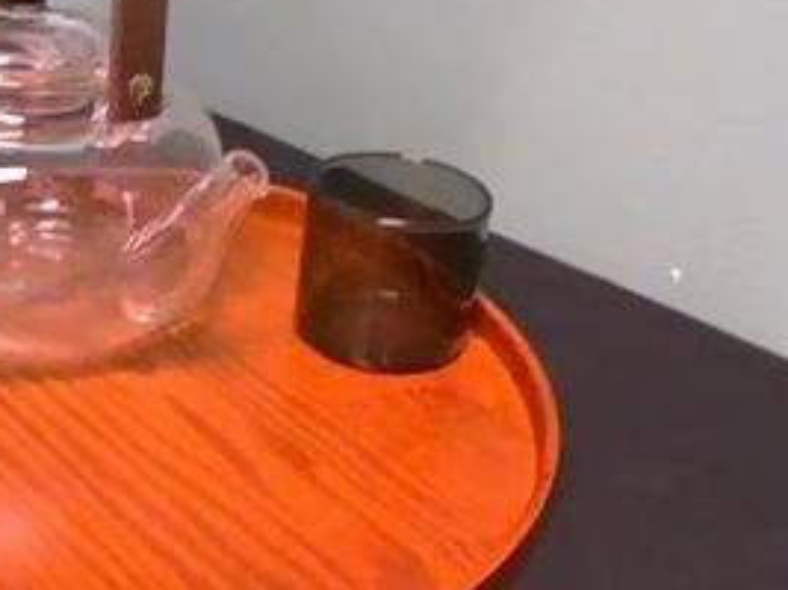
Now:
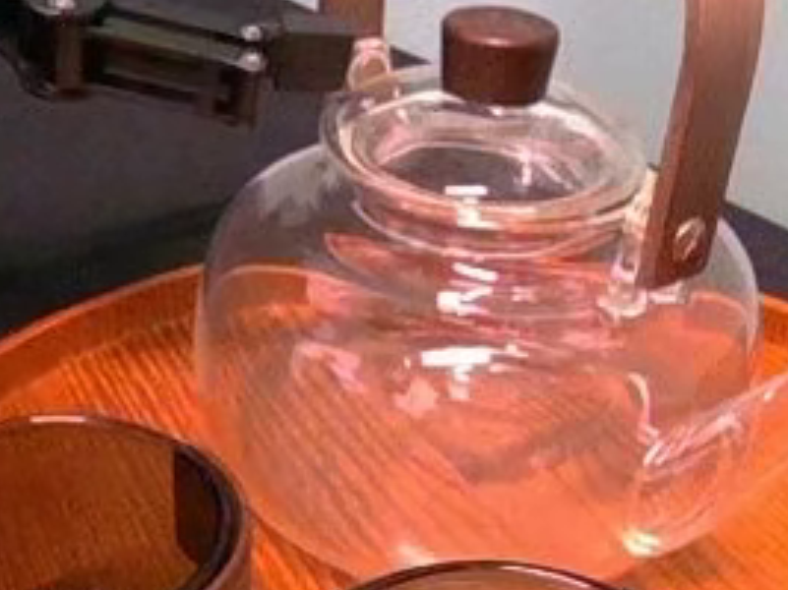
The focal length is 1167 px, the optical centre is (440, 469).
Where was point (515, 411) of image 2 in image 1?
[37, 222]
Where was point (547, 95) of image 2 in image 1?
[50, 2]
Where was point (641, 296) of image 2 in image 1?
[117, 133]
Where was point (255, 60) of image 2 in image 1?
out of view
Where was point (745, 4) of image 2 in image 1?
out of view
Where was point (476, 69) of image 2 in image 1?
out of view
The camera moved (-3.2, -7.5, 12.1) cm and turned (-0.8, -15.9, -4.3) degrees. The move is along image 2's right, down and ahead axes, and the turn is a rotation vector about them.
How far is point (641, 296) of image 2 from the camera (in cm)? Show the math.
In image 1: (117, 133)
Lens distortion: small
Corrected for the turn = (117, 133) rotated by (0.8, 15.9, 4.3) degrees = (473, 116)
Parallax in y = 116 - 296 = -180 px
Pixels from centre = 116 - 469 = -353 px
Depth = (focal length * move down - pixels from centre * move ahead) / parallax = (1167 * (-7.5) - (-353) * 12.1) / (-180) = (-8752.5 - (-4271.3)) / (-180) = -4481.2 / (-180) = 24.9 cm
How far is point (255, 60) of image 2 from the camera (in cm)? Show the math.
In image 1: out of view, so can't triangulate
Estimated depth ~ 26.5 cm
